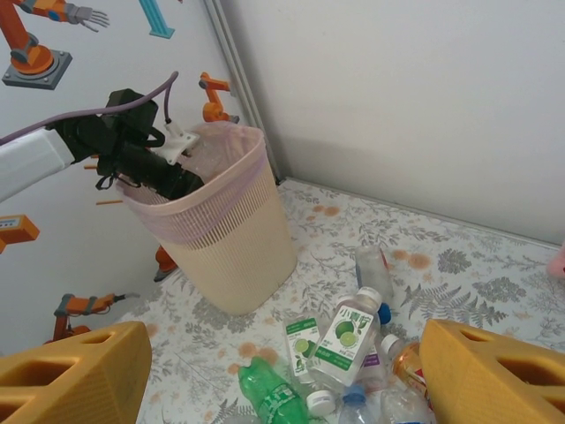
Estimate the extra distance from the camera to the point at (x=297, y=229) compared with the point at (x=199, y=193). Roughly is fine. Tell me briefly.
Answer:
14 inches.
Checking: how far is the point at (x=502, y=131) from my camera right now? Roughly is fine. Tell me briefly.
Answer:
Depth: 23 inches.
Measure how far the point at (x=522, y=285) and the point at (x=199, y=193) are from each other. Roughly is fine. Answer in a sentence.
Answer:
It's about 21 inches.
